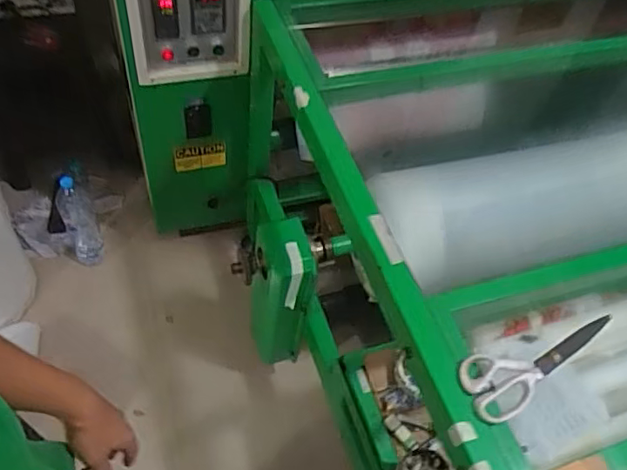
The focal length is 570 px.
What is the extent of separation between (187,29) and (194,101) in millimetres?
178

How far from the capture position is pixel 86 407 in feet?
1.97

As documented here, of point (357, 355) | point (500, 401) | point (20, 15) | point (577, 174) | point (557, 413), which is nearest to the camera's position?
point (500, 401)

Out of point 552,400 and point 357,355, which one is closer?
point 552,400

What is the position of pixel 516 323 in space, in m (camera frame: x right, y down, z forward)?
(0.414, 0.180, 1.168)

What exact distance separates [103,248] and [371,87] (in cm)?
99.5

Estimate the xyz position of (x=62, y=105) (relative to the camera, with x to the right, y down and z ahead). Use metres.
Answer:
(-0.695, -0.358, 1.589)

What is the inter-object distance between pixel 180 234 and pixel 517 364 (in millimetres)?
1208

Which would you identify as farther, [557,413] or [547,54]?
[547,54]

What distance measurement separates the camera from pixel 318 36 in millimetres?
1399

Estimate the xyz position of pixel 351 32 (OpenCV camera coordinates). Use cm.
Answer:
(9.1, -48.6, 137.8)

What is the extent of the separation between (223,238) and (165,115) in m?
0.48

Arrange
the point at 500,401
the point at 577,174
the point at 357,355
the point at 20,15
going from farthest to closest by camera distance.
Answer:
the point at 20,15 → the point at 577,174 → the point at 357,355 → the point at 500,401

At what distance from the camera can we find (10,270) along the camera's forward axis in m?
1.43

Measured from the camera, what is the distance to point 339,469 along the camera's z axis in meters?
1.37

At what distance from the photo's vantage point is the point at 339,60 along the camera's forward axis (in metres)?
1.46

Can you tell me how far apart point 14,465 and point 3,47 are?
4.972ft

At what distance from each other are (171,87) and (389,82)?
0.50 metres

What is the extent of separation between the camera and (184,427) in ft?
4.80

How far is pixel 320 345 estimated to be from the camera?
4.091 feet

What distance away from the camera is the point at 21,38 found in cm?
148.2

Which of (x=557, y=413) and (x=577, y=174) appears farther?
(x=577, y=174)

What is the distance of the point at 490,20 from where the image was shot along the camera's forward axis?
1456mm
